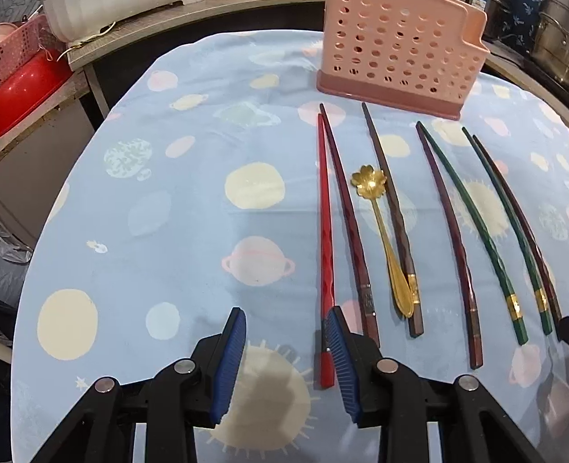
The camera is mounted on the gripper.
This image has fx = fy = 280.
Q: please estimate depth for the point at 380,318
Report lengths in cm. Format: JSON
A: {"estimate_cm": 15.5}
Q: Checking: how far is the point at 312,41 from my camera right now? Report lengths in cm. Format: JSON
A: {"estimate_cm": 34.5}
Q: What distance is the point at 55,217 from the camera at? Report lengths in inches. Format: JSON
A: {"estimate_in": 7.2}
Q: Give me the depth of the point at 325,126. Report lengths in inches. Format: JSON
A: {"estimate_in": 9.8}
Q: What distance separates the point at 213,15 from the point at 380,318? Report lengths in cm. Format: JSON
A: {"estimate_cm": 57.3}
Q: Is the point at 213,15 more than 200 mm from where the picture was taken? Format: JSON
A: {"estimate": true}
